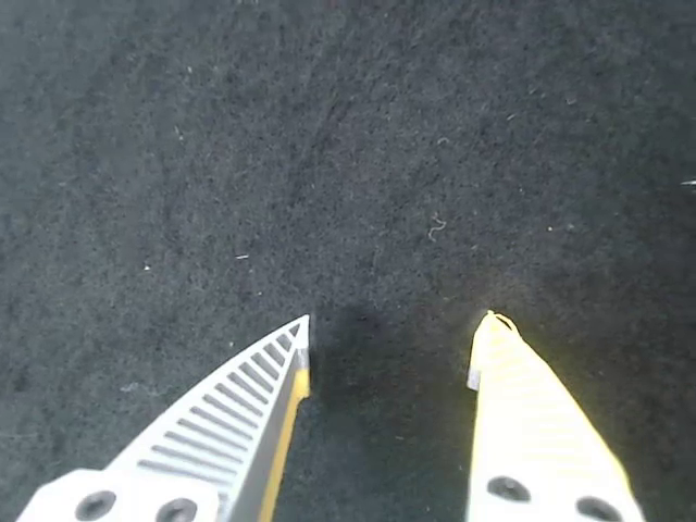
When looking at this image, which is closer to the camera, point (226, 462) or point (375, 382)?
point (226, 462)

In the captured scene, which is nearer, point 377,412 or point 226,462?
point 226,462

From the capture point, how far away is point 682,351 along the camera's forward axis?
5.13 inches

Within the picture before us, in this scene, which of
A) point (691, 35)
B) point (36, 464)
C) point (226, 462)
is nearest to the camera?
point (226, 462)

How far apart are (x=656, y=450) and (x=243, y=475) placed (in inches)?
4.48

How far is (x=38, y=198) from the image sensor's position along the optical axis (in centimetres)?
14.9

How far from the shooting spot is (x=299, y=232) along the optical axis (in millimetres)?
140

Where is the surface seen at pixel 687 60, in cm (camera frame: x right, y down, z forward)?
(9.2, -5.1, 12.9)

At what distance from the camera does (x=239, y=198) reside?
14.2cm

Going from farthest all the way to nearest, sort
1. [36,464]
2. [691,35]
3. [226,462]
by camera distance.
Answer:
[36,464] > [691,35] > [226,462]

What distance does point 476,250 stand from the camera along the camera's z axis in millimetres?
135

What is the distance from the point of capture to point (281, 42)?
0.139 m

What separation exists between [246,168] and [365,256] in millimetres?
42

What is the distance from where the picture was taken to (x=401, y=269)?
0.451 feet

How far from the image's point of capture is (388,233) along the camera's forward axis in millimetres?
137

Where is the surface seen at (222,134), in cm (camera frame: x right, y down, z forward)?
(-3.3, -3.5, 14.2)

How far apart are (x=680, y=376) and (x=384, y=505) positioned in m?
0.087

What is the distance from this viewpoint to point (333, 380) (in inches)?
5.54

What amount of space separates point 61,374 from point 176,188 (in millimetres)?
66

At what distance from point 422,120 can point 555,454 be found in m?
0.089

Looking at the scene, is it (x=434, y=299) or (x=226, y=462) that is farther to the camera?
(x=434, y=299)

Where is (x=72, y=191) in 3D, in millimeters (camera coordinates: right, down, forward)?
(-78, -19, 147)
